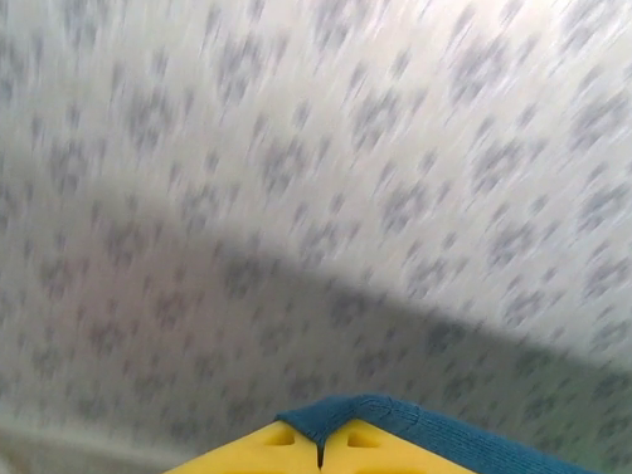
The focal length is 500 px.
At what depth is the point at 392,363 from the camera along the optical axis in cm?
55.8

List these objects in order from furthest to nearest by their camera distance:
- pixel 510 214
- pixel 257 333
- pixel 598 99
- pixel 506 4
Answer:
1. pixel 257 333
2. pixel 510 214
3. pixel 598 99
4. pixel 506 4

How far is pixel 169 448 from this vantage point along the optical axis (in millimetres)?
624

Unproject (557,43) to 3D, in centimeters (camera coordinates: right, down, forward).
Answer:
(18.3, -14.7, 38.1)

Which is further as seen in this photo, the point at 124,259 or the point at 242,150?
the point at 124,259

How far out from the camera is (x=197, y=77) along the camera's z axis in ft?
1.275

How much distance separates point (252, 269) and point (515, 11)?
311 mm

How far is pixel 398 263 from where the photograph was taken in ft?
1.592

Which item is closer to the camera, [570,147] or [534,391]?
[570,147]

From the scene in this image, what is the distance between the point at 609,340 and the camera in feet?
1.787

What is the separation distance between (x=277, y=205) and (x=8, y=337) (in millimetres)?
342

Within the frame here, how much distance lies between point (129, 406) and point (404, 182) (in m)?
0.427

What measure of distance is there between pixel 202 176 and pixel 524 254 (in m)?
0.315

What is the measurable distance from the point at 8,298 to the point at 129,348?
0.433ft

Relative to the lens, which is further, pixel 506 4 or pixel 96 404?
pixel 96 404

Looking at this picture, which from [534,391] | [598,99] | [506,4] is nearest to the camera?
[506,4]

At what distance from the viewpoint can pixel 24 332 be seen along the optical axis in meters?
0.525

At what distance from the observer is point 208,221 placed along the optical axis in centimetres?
45.7

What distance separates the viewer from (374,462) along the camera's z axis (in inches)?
2.78

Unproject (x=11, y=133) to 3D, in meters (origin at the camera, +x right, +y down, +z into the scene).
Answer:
(-0.253, -0.086, 0.409)

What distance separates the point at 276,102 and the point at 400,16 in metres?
0.113

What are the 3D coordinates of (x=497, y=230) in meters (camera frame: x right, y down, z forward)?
(0.172, -0.006, 0.468)

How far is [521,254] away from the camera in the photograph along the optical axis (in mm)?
483
